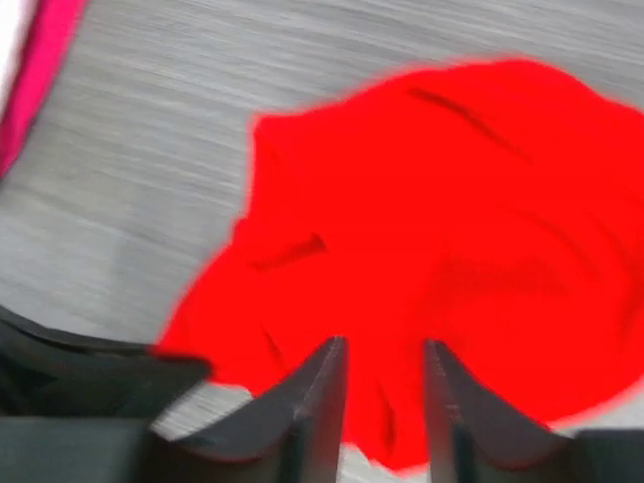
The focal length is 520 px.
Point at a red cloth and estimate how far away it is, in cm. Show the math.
Pixel: (490, 208)
Edges: (363, 452), (559, 70)
Size in the image = sqrt((559 - 363)**2 + (452 - 70)**2) = 429 px
True size ~ 21.5 cm
Distance = focal length * true size / size in the image = 520 * 21.5 / 429 = 26.1 cm
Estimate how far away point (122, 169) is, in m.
0.33
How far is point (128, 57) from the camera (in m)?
0.32
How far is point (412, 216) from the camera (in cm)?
26.2
